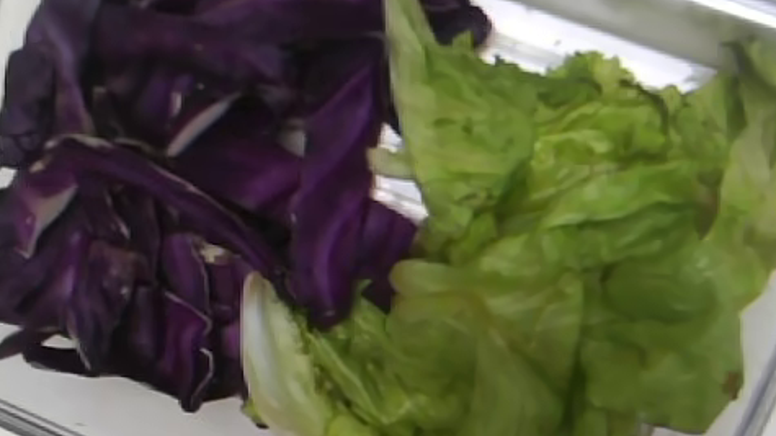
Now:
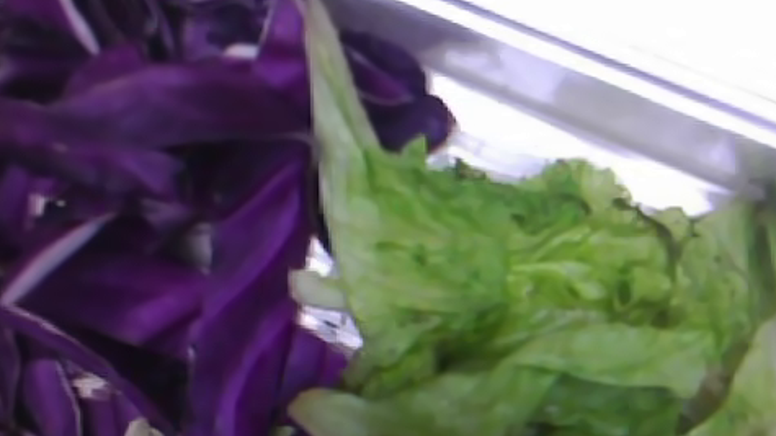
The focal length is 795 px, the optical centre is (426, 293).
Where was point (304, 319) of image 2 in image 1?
[378, 193]
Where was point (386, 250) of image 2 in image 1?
[441, 126]
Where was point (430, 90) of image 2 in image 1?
[472, 2]
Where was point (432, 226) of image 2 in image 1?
[476, 101]
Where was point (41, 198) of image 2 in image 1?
[180, 95]
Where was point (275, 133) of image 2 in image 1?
[358, 32]
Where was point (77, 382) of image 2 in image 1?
[203, 251]
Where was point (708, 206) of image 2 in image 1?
[696, 84]
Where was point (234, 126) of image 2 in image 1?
[325, 30]
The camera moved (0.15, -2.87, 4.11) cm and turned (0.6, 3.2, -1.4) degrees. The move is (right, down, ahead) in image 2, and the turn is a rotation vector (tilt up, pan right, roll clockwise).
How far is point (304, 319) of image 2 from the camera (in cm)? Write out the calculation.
Same point in image 1: (378, 193)
Lens distortion: small
Without the rotation = (378, 193) rotated by (-0.6, -3.2, 1.4) degrees = (336, 199)
Shift in y = 199 - 319 = -120 px
Pixels from centre = 199 - 293 = -94 px
Depth = (focal length × move down - pixels from centre × move ahead) / shift = (795 × (-2.87) - (-94) × 4.11) / (-120) = (-2281.65 - (-386.34)) / (-120) = -1895.31 / (-120) = 15.8 cm
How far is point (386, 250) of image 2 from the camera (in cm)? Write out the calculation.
Same point in image 1: (441, 126)
Lens distortion: small
Without the rotation = (441, 126) rotated by (-0.6, -3.2, 1.4) degrees = (401, 134)
Shift in y = 134 - 250 = -116 px
Pixels from centre = 134 - 293 = -159 px
Depth = (focal length × move down - pixels from centre × move ahead) / shift = (795 × (-2.87) - (-159) × 4.11) / (-116) = (-2281.65 - (-653.49)) / (-116) = -1628.16 / (-116) = 14.0 cm
